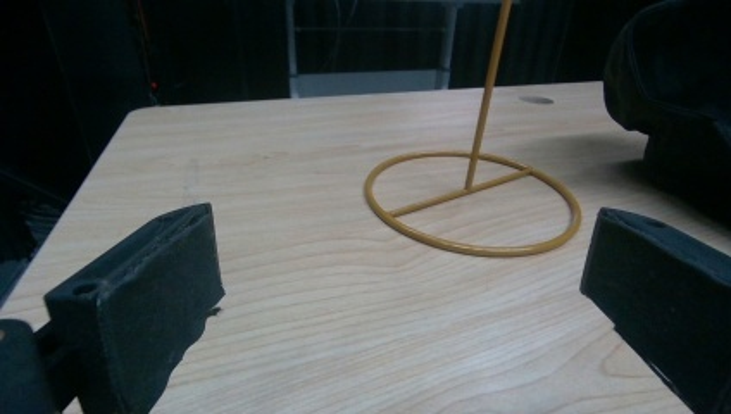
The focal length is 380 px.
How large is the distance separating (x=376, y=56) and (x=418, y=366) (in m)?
2.056

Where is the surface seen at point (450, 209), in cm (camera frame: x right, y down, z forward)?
(6.2, 0.1, 27.2)

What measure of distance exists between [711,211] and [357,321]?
290 mm

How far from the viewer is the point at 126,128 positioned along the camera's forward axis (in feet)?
1.334

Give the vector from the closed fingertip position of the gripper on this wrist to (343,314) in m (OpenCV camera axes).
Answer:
(-0.020, 0.045, 0.070)

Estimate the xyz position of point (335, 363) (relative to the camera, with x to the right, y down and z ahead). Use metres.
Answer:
(-0.013, 0.066, 0.159)

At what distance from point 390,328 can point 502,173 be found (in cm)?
20.7

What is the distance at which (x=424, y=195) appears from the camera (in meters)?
0.290

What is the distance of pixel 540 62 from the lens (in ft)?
7.869

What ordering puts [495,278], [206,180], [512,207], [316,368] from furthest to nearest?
[206,180] > [512,207] > [495,278] > [316,368]

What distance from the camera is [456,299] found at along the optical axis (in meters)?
0.194

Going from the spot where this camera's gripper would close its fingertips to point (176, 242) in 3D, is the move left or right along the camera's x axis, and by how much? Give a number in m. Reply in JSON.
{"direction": "left", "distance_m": 0.046}

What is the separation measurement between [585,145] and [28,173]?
1449mm

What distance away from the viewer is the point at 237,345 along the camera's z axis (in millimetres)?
166

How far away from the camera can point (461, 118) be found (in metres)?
0.474

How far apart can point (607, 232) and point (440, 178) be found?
23.5 centimetres

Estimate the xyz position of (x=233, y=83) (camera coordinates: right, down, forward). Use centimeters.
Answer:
(-56.6, -53.1, 159.7)

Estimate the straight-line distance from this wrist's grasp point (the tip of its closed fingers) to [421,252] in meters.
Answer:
0.118

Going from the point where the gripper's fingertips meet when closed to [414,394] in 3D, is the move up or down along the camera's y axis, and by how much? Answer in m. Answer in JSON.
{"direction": "down", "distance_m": 0.066}

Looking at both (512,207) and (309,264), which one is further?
(512,207)

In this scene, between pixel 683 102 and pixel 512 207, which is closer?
pixel 512 207

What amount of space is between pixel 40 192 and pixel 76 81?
36.1cm

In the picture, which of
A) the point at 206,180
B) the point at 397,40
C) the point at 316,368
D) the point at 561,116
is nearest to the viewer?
the point at 316,368

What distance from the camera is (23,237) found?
1100mm

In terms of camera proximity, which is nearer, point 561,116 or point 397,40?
point 561,116

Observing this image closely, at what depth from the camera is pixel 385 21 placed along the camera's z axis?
1922 mm

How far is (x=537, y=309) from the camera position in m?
0.188
